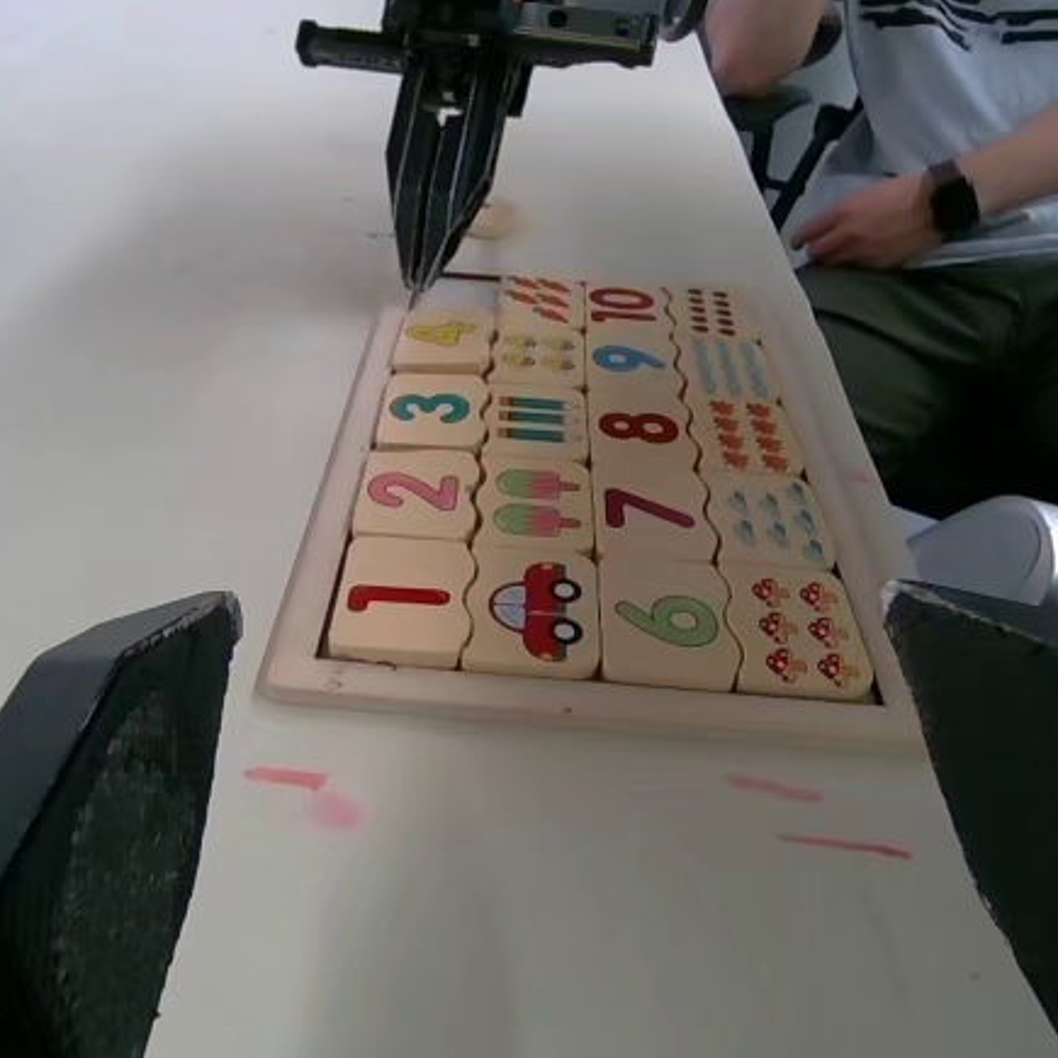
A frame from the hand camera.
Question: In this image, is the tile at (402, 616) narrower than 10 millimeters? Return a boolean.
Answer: false

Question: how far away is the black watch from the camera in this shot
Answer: The depth is 863 millimeters.

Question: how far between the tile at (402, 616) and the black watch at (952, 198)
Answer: About 857 millimeters.

